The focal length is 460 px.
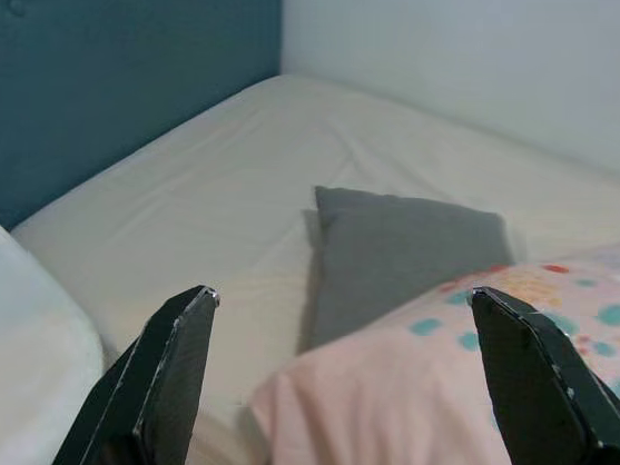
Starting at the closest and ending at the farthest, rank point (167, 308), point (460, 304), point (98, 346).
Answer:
1. point (167, 308)
2. point (460, 304)
3. point (98, 346)

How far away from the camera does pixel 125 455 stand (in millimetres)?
67

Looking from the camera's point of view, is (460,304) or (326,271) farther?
(326,271)

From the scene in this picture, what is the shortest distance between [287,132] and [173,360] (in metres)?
0.912

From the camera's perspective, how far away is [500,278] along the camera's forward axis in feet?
1.290

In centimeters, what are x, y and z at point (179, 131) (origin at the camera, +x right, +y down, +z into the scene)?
(-26.8, -20.7, 94.8)

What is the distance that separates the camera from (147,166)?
860 mm

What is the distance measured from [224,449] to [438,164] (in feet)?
2.126

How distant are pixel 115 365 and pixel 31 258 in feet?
2.170

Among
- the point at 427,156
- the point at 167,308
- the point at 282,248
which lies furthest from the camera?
the point at 427,156

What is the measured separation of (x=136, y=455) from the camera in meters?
0.068

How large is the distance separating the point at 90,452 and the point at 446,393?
0.914 ft

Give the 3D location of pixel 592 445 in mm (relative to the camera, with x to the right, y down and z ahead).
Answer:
(42, 31, 66)

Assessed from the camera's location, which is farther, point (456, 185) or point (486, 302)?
point (456, 185)

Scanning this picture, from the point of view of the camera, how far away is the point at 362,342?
1.186 ft

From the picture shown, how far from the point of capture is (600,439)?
65 mm

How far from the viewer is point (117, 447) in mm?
65

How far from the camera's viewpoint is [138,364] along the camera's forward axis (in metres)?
0.077

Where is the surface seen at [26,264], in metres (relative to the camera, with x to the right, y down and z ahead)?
(-0.385, 0.043, 0.623)

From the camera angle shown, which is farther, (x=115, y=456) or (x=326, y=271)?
(x=326, y=271)

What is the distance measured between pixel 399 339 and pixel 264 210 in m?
0.476

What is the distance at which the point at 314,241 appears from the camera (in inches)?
28.84

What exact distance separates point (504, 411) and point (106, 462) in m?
0.075
